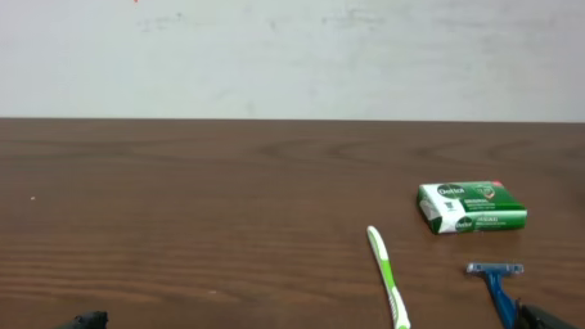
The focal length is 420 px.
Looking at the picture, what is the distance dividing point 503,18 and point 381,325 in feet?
1.48

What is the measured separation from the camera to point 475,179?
0.47m

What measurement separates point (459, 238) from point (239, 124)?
34.5cm

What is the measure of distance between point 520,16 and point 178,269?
523 mm

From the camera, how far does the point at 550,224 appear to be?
402 mm

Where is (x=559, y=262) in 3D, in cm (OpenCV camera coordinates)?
(23.4, 8.6, 35.4)

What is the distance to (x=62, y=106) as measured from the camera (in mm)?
611

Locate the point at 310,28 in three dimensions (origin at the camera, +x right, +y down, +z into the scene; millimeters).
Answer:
(24, -177, 555)

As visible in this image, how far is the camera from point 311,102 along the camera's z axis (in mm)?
608

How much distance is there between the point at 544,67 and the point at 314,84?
324 millimetres

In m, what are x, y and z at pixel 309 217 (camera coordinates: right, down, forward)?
(0.017, 0.053, 0.411)

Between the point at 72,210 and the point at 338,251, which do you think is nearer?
the point at 338,251

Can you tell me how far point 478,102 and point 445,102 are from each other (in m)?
0.05

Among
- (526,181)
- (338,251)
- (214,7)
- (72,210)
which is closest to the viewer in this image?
(338,251)

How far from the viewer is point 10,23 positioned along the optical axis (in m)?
0.55

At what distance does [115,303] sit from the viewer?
12.28 inches

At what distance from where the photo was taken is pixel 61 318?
30.0cm

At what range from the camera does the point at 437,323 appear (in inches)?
11.67

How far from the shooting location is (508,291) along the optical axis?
12.78 inches

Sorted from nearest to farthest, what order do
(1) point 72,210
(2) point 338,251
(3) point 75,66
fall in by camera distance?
(2) point 338,251, (1) point 72,210, (3) point 75,66

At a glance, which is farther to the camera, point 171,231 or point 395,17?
point 395,17

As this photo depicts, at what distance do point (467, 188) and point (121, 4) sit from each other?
468 mm
